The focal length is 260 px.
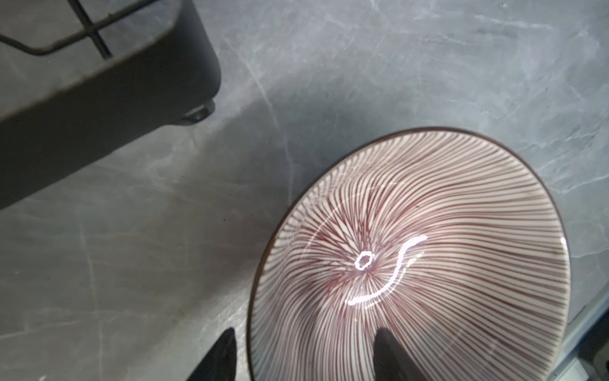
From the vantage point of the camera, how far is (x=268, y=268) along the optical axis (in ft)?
0.271

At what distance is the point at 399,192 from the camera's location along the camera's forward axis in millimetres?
114

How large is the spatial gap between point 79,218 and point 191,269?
0.167 ft

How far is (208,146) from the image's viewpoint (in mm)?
123

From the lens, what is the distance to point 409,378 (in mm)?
70

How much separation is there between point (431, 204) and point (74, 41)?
0.539 ft

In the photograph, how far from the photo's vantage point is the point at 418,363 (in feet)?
0.389

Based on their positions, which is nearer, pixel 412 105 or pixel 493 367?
pixel 493 367

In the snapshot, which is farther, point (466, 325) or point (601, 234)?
point (601, 234)

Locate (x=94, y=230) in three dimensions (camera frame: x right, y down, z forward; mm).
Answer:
(-93, 17, 117)

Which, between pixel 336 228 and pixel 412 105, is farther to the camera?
pixel 412 105

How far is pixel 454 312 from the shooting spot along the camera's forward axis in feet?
0.394

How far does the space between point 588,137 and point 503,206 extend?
0.397 feet

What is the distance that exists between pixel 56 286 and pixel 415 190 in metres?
0.162

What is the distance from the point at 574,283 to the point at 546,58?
0.137 metres

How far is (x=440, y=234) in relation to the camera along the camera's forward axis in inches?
4.83

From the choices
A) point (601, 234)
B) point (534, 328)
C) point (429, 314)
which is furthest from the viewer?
point (601, 234)

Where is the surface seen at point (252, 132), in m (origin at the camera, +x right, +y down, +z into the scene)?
(-0.025, -0.026, 0.126)

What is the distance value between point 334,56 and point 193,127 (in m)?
0.075

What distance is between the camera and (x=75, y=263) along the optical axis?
0.384 feet

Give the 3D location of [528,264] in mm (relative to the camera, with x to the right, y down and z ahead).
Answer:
(90, 28, 103)

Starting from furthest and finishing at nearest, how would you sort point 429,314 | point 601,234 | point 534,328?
point 601,234 → point 429,314 → point 534,328

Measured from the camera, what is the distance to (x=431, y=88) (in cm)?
14.0
